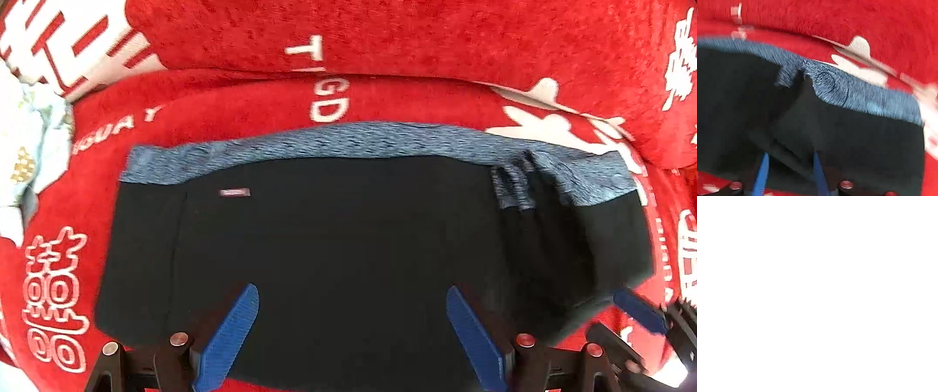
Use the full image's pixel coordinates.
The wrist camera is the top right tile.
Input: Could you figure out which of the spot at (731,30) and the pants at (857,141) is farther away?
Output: spot at (731,30)
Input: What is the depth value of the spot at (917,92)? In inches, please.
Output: 12.5
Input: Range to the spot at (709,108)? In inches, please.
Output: 6.4
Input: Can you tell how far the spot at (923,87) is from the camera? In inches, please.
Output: 12.5
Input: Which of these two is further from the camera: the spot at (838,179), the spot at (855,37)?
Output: spot at (855,37)
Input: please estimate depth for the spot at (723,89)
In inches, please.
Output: 7.2
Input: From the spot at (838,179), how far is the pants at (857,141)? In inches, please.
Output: 3.9
